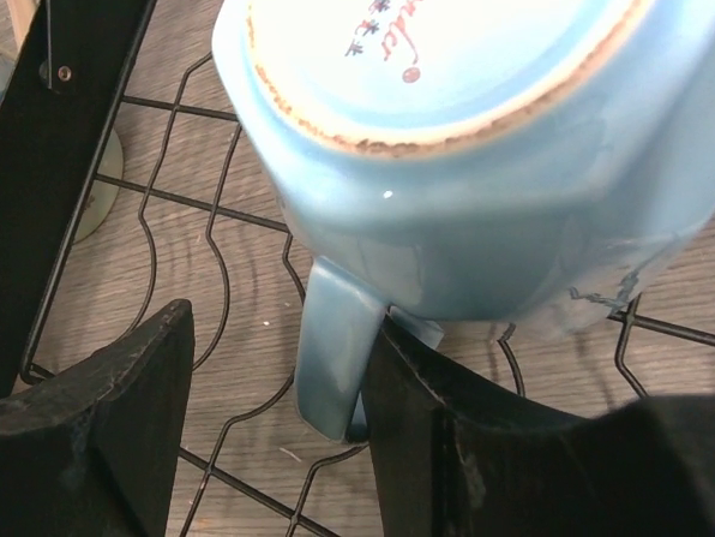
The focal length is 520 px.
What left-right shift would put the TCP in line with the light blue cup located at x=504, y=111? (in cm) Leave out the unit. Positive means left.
-3.1
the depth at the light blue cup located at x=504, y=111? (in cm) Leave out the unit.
6.6
